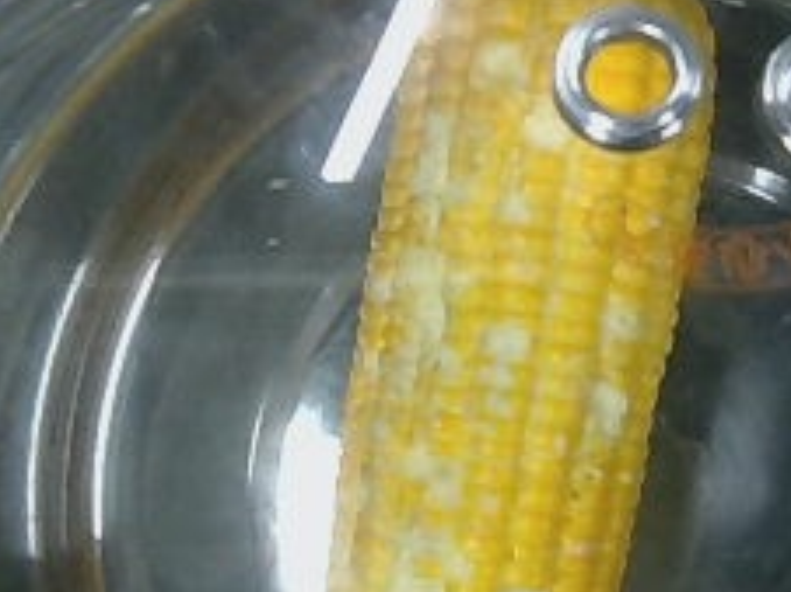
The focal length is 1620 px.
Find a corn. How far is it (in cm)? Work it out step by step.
Pixel: (523, 281)
Opposite edges: (357, 348), (654, 400)
Apparent size = sqrt((654 - 357)^2 + (400 - 348)^2) = 302 px
Real size: about 4.5 cm
Distance from the camera = focal length * real size / apparent size = 1620 * 4.5 / 302 = 24.1 cm
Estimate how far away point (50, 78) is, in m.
0.201
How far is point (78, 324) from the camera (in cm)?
23.3
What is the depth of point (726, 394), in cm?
25.4
